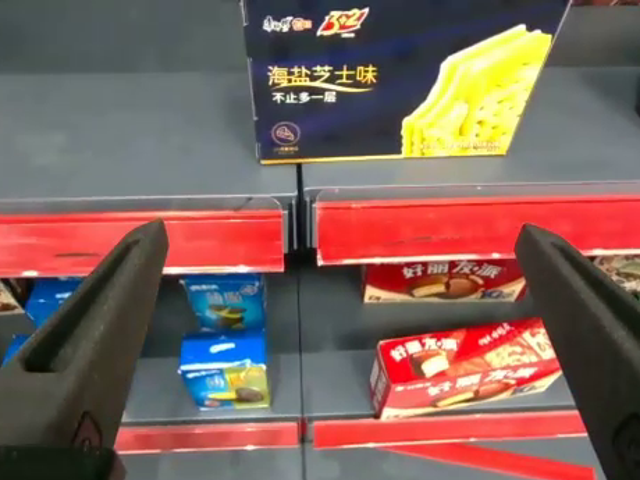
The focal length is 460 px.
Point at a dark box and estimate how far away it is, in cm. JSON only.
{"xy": [393, 78], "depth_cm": 26.2}
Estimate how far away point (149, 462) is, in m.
0.687
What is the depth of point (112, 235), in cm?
28.2
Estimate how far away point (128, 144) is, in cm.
31.4
